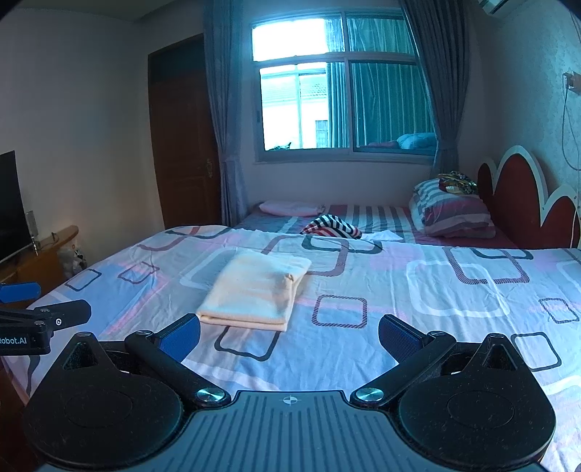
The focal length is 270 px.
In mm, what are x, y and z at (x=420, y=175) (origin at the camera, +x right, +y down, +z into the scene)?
(1104, -665, 2070)

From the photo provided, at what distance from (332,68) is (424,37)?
89.1 cm

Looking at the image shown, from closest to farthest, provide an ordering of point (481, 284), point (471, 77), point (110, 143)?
point (481, 284)
point (471, 77)
point (110, 143)

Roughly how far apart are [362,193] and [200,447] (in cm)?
236.8

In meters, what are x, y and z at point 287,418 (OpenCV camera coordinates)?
(-0.001, 0.036, 0.051)

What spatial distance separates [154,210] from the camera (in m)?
2.756

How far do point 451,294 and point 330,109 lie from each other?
214.2cm

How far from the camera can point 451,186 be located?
159.6cm

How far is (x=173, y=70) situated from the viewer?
213.5cm

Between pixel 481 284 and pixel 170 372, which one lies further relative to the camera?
pixel 481 284

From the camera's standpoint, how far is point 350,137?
2.176 meters

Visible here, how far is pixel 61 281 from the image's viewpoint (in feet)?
4.797

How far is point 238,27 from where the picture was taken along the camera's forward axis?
1.810 meters

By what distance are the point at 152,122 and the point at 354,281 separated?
2.855m

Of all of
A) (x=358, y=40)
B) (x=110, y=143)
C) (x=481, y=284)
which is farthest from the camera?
(x=110, y=143)

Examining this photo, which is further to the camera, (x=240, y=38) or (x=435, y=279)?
(x=240, y=38)

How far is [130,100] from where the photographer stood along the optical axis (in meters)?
2.172

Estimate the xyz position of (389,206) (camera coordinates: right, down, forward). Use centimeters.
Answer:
(84.3, -40.4, 221.1)

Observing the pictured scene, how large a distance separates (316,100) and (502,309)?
7.595ft

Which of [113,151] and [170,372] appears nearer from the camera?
[170,372]

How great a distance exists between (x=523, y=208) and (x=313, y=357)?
1.644 meters

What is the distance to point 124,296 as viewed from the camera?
58.2 cm

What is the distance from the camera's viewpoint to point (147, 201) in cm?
265.5
